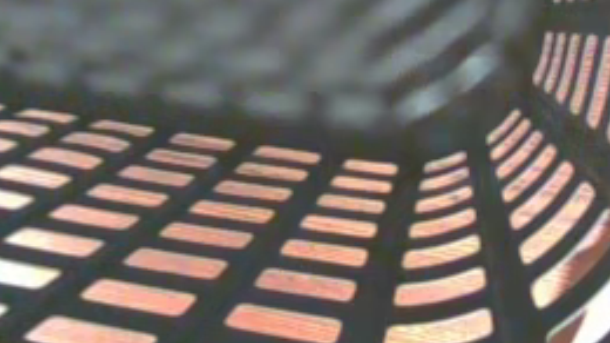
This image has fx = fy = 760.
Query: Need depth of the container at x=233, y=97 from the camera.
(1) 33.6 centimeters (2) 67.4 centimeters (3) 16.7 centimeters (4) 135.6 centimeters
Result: (1) 33.6 centimeters
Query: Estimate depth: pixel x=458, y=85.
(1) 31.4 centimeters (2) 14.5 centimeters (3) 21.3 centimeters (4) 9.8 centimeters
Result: (1) 31.4 centimeters
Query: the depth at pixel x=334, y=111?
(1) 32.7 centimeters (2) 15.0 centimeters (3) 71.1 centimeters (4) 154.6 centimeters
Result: (1) 32.7 centimeters
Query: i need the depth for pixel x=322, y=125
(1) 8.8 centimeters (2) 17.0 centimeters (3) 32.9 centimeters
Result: (3) 32.9 centimeters
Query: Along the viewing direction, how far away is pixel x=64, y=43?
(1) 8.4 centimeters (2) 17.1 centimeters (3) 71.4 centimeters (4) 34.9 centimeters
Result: (4) 34.9 centimeters
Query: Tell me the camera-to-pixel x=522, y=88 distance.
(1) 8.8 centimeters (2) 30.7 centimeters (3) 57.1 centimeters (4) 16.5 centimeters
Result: (2) 30.7 centimeters
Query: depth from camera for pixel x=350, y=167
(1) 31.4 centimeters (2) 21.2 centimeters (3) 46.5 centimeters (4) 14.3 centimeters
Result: (1) 31.4 centimeters
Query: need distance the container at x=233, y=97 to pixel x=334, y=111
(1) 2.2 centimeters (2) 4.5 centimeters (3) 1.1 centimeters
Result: (2) 4.5 centimeters
